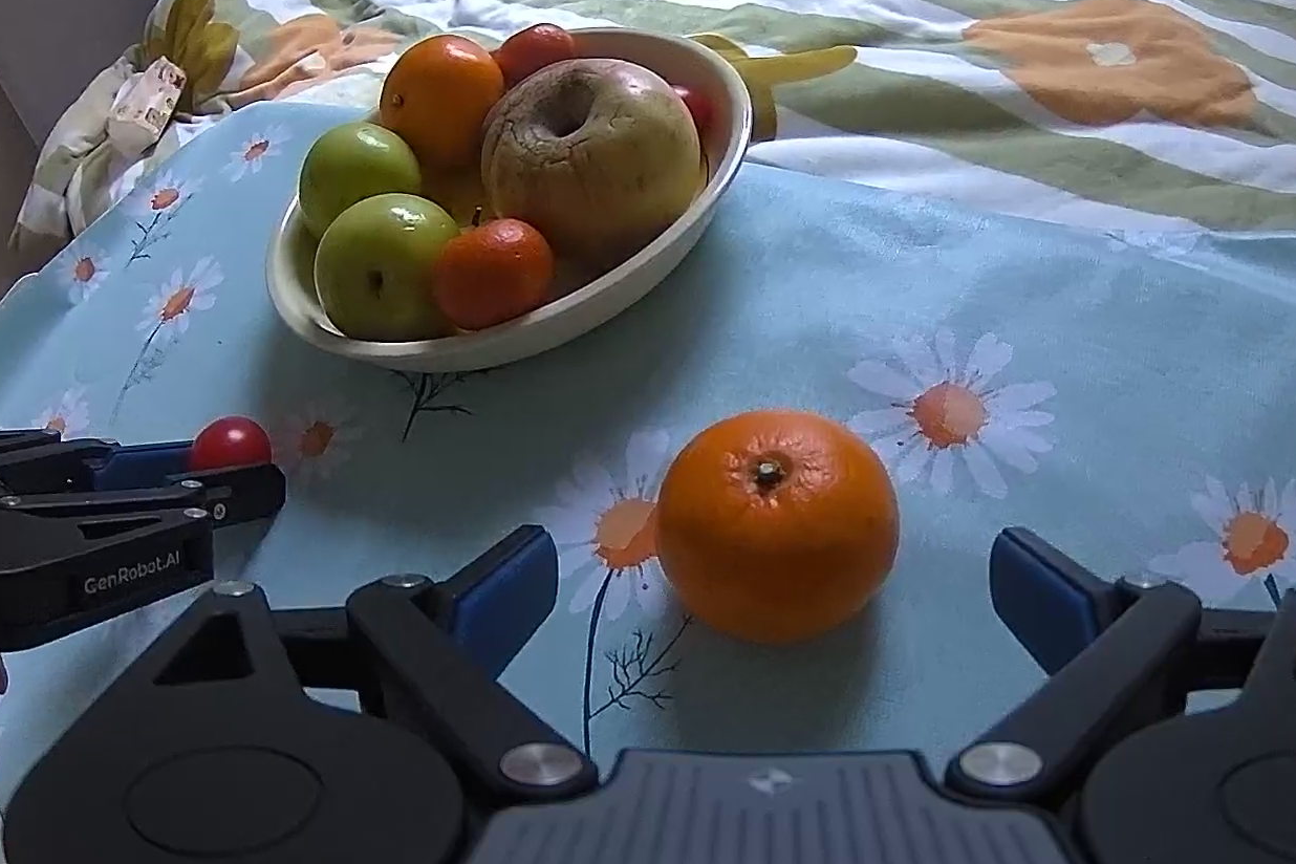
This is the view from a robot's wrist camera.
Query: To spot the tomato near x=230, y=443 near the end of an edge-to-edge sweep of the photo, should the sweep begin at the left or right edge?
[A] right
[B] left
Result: [A]
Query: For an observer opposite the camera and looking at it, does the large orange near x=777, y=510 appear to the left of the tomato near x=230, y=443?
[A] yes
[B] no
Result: [A]
